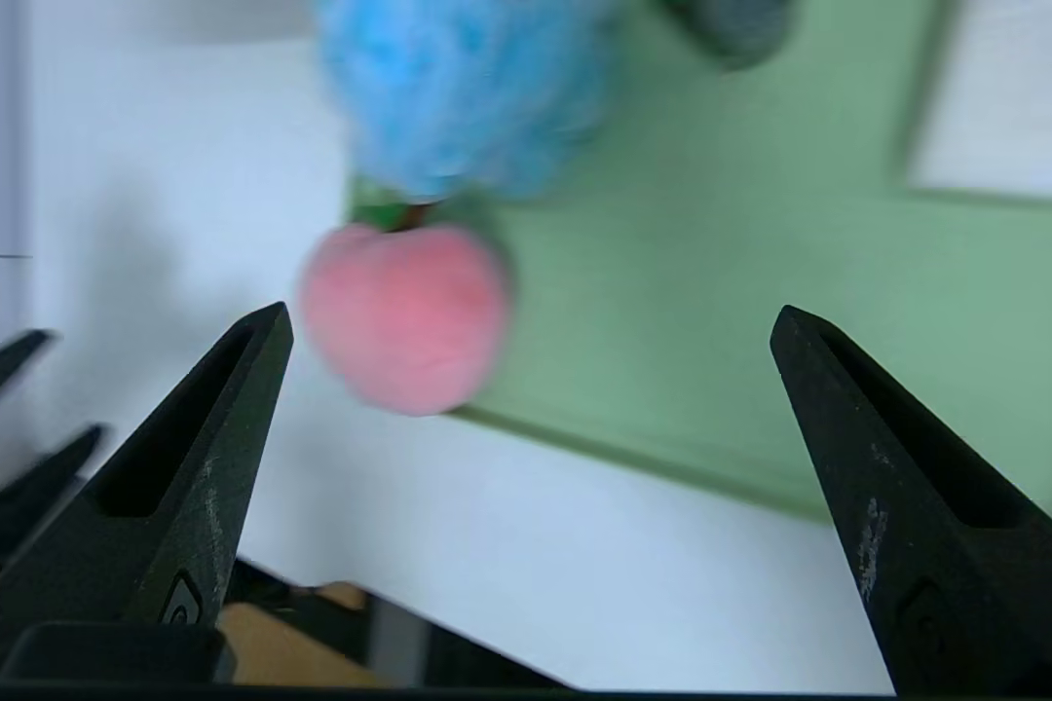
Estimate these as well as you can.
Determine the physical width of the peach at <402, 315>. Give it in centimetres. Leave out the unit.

10.5

